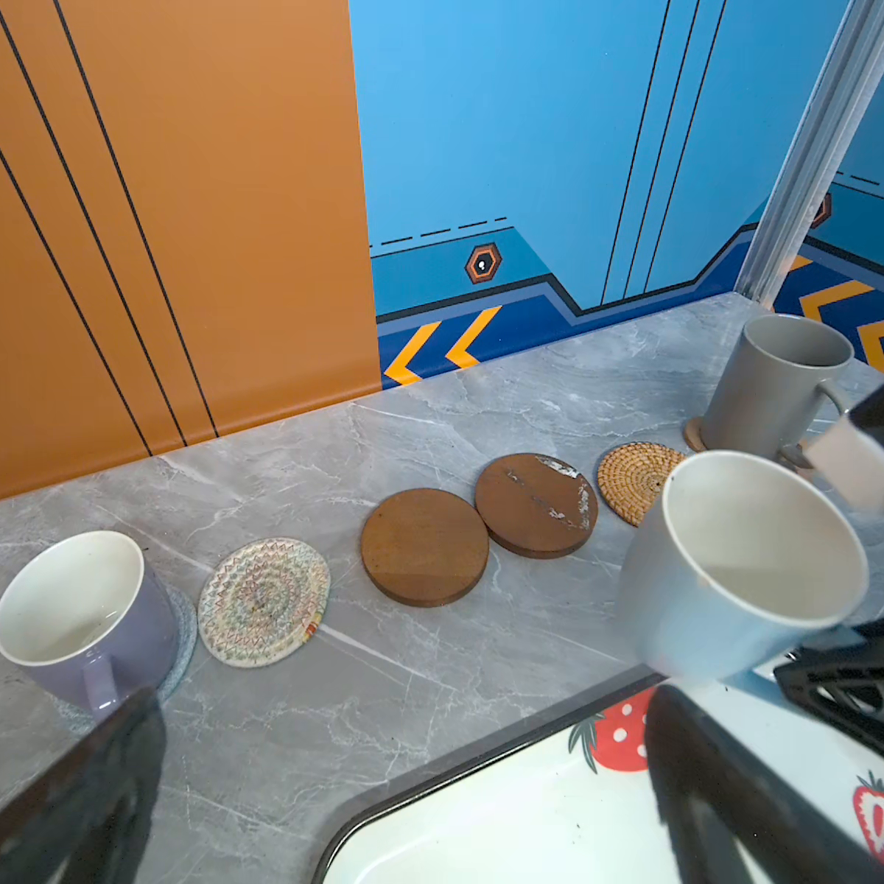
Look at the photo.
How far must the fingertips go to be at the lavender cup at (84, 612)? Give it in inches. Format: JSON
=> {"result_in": 14.5}
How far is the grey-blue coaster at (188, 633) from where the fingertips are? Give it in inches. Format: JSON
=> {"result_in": 13.7}
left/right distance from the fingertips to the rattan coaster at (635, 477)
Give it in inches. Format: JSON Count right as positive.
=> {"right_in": 8.8}
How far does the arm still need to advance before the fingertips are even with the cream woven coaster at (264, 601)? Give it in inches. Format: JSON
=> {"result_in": 9.3}
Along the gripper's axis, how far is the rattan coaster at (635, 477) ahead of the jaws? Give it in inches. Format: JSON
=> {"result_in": 13.4}
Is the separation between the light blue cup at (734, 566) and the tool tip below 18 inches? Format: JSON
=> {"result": true}
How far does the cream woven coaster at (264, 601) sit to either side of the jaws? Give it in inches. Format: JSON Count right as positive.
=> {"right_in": -4.3}
